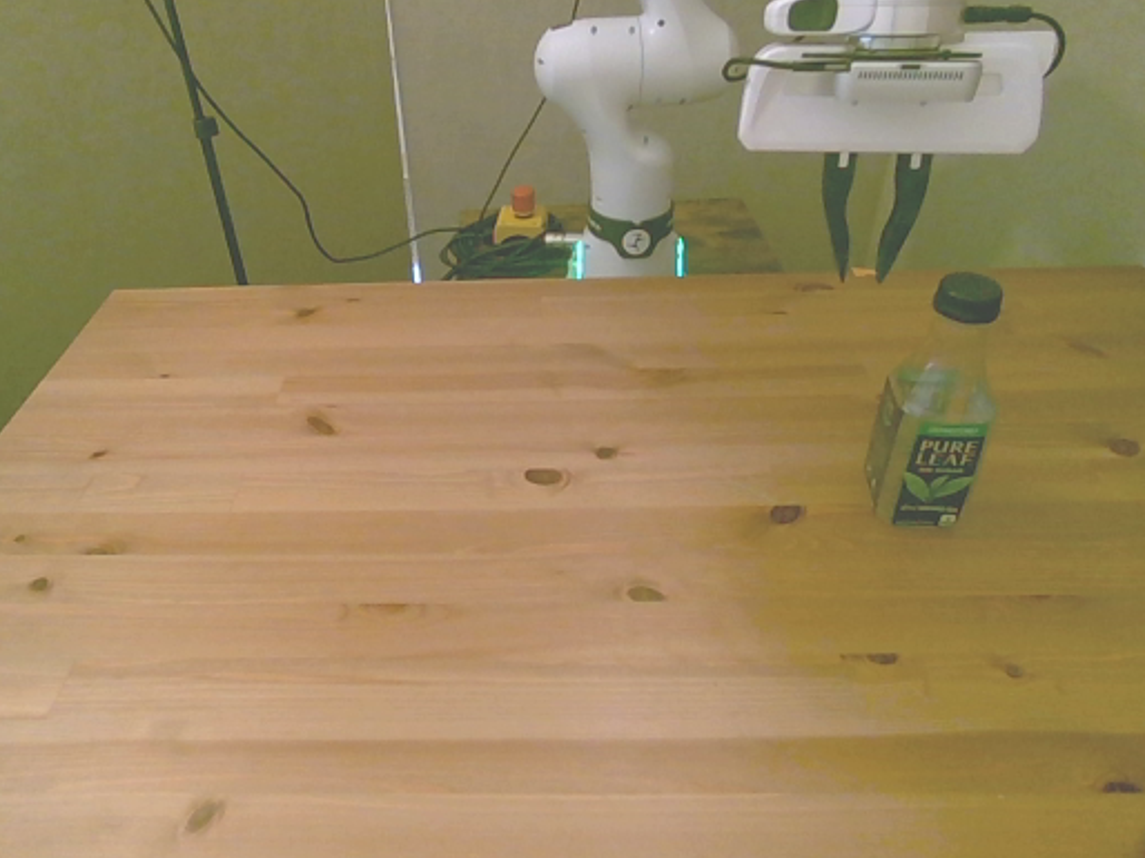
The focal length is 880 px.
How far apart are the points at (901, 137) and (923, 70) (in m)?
0.04
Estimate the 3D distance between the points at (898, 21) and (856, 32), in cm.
2.6
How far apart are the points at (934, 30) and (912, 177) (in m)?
0.10
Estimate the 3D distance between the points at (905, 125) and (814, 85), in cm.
6.8
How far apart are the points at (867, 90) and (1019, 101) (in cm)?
9.6
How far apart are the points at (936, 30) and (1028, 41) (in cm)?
6.6
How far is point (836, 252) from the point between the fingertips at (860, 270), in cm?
2.9
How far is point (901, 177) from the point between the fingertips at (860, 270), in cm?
7.6
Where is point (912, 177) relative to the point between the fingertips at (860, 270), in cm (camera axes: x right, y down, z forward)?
1.9, -6.3, -4.2
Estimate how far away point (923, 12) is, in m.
0.56
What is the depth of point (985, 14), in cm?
58.7
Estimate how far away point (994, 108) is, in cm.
59.5
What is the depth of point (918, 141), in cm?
61.3
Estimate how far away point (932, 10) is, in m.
0.56
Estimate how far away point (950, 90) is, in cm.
59.9
